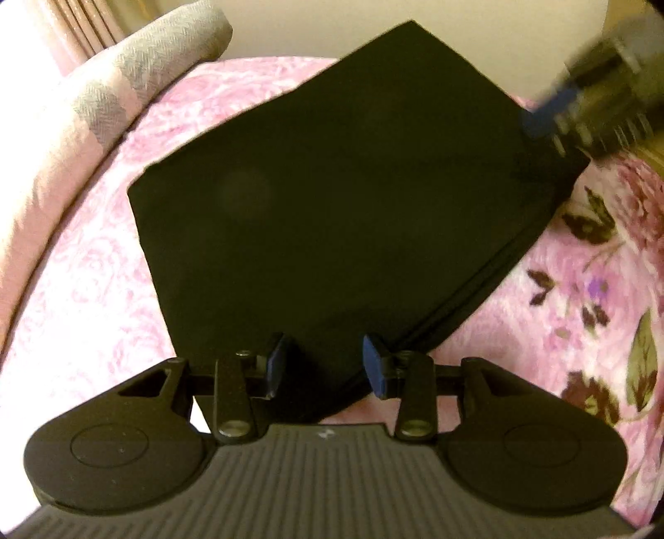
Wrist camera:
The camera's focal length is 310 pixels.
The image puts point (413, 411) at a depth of 2.7 in.
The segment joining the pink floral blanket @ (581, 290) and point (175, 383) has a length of 10.7 in.
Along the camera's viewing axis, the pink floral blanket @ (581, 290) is 7.5 in out.
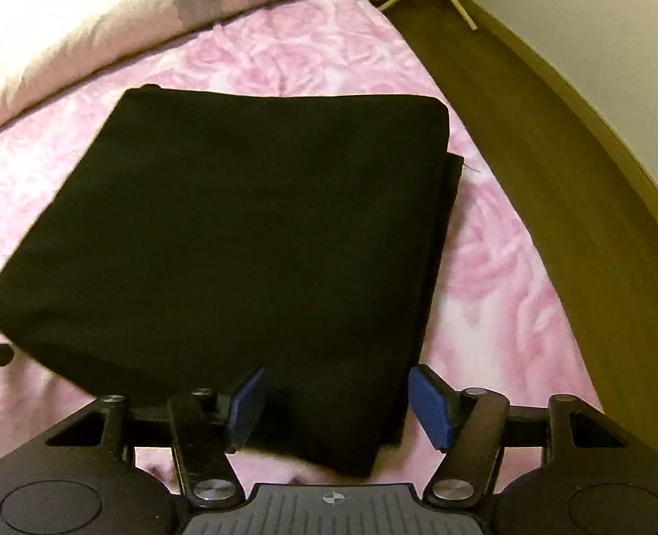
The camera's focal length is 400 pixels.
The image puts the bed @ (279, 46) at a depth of 17.5 in.
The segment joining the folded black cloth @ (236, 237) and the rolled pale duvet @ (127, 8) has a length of 19.1 in.
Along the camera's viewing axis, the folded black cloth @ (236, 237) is 9.2 in out.
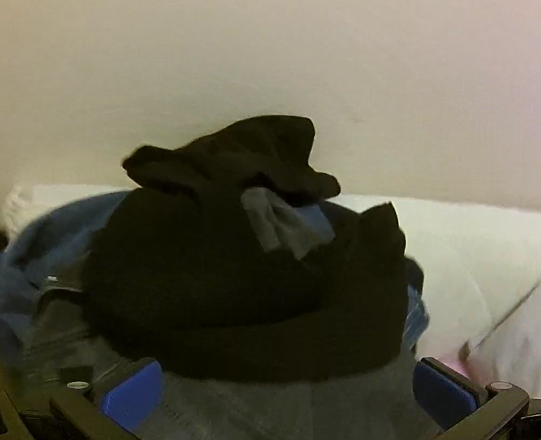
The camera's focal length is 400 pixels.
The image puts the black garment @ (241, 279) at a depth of 13.1 in.
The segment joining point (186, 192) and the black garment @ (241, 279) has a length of 4.0 in.
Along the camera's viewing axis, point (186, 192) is 14.7 in out.
